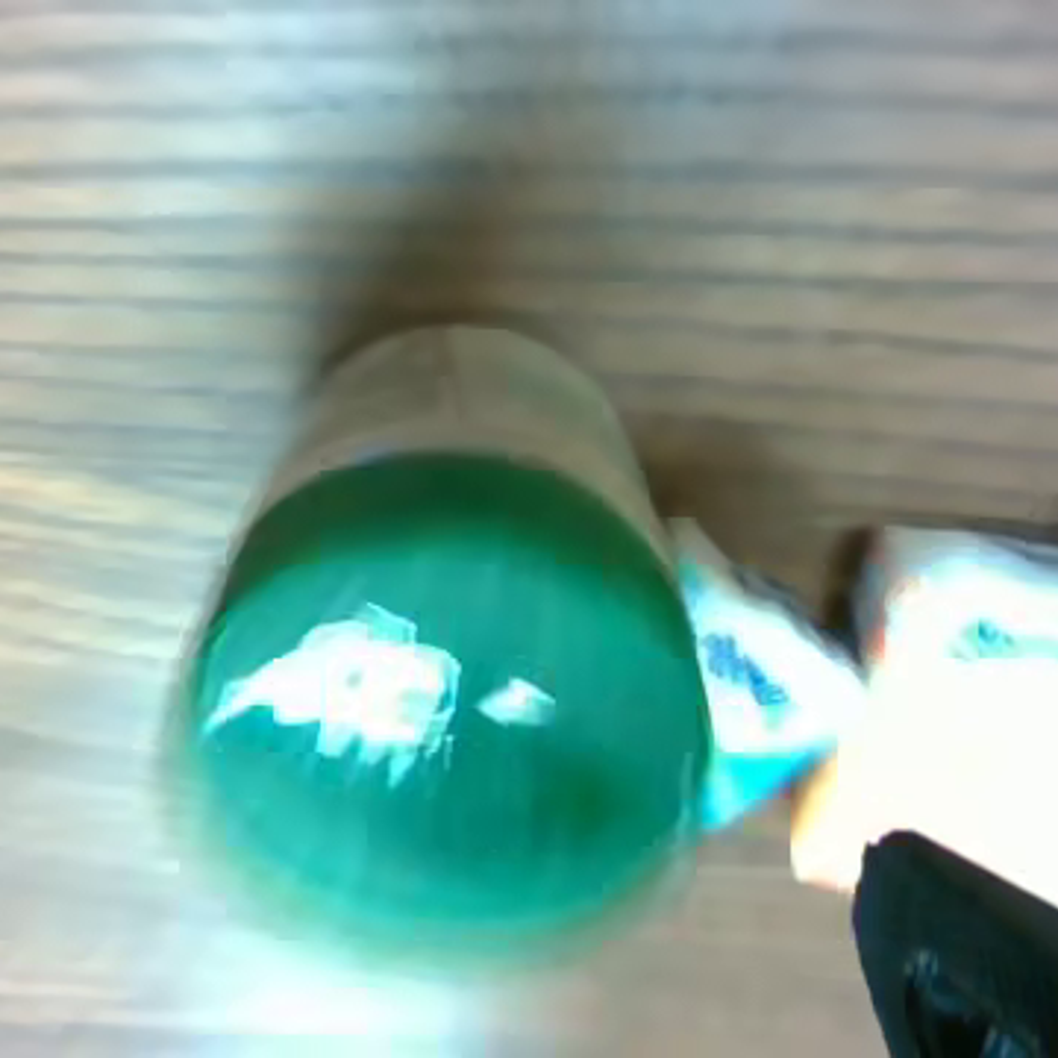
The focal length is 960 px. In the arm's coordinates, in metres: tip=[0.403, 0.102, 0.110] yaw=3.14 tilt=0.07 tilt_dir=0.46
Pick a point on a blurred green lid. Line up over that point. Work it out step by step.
Blurred green lid: pixel (445, 692)
Spot straight below the gripper: (417, 723)
Gap right in the picture ≈ 0.004 m
Gap up in the picture ≈ 0.005 m
Picture right, in the arm's axes = (cos(yaw), sin(yaw)) = (cos(3.14), sin(3.14)) = (-1.000, 0.002)
Picture up, in the arm's axes = (-sin(yaw), cos(yaw)) = (-0.002, -1.000)
Move = gap right × picture right + gap up × picture up = 0.004 × (-1.000, 0.002) + 0.005 × (-0.002, -1.000) = (-0.004, -0.005) m
New position = tip + move = (0.403, 0.102) + (-0.004, -0.005) = (0.399, 0.097) m
Length of the move = √((-0.004)² + (-0.005)²) = 0.006 m
Lined up before moving (within 0.02 m)? 0.006 < 0.02, so yes
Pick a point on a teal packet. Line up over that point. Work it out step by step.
Teal packet: pixel (753, 677)
Spot straight below the gripper: (417, 723)
Gap right in the picture ≈ 0.060 m
Gap up in the picture ≈ -0.030 m (measured parallel to the ground, though from here the point appears above the landing spot)
Picture right, in the arm's axes = (cos(yaw), sin(yaw)) = (cos(3.14), sin(3.14)) = (-1.000, 0.002)
Picture up, in the arm's axes = (-sin(yaw), cos(yaw)) = (-0.002, -1.000)
Move = gap right × picture right + gap up × picture up = 0.060 × (-1.000, 0.002) + (-0.030) × (-0.002, -1.000) = (-0.060, 0.030) m
New position = tip + move = (0.403, 0.102) + (-0.060, 0.030) = (0.343, 0.132) m
Length of the move = √((-0.060)² + 0.030²) = 0.067 m
Lined up before moving (within 0.02 m)? 0.067 ≥ 0.02, so no
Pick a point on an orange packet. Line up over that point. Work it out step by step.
Orange packet: pixel (1003, 721)
Spot straight below the gripper: (417, 723)
Gap right in the picture ≈ 0.105 m
Gap up in the picture ≈ -0.036 m
Picture right, in the arm's axes = (cos(yaw), sin(yaw)) = (cos(3.14), sin(3.14)) = (-1.000, 0.002)
Picture up, in the arm's axes = (-sin(yaw), cos(yaw)) = (-0.002, -1.000)
Move = gap right × picture right + gap up × picture up = 0.105 × (-1.000, 0.002) + (-0.036) × (-0.002, -1.000) = (-0.105, 0.036) m
New position = tip + move = (0.403, 0.102) + (-0.105, 0.036) = (0.298, 0.138) m
Length of the move = √((-0.105)² + 0.036²) = 0.111 m
Lined up before moving (within 0.02 m)? 0.111 ≥ 0.02, so no
